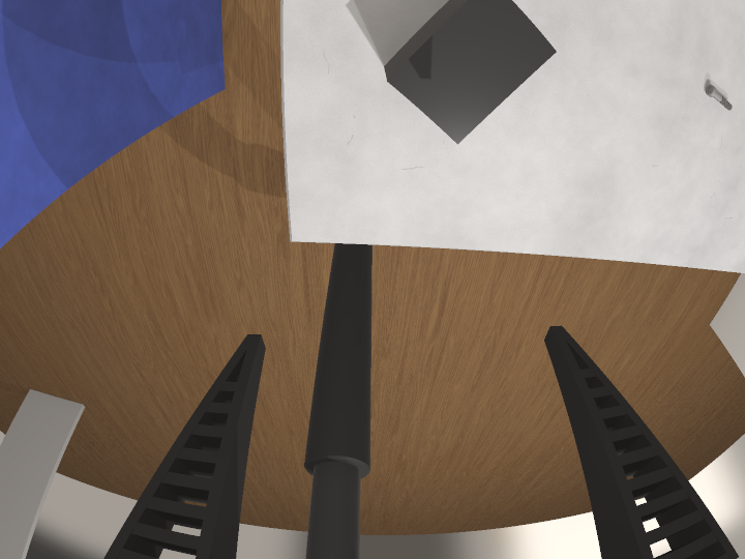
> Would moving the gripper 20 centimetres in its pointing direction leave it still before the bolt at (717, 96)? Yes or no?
no
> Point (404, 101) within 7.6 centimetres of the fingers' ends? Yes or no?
no
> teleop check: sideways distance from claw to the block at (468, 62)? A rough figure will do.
In the left-right direction, the block at (468, 62) is displaced from the claw by 3 centimetres right.
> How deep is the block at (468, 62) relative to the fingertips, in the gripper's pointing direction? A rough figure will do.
The forward offset of the block at (468, 62) from the gripper's fingertips along the gripper's pointing direction is 10 centimetres.
